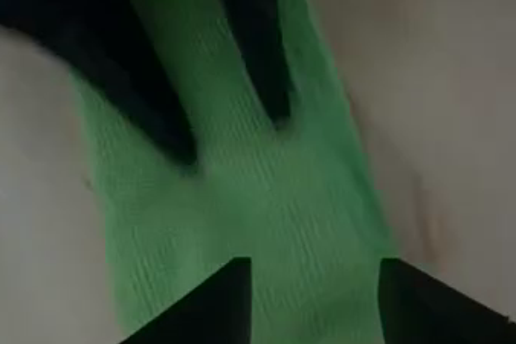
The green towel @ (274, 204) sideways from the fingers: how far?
Roughly 1.2 centimetres left for the green towel @ (274, 204).
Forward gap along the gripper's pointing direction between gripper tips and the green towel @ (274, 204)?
Roughly 6.0 centimetres ahead of the tips.
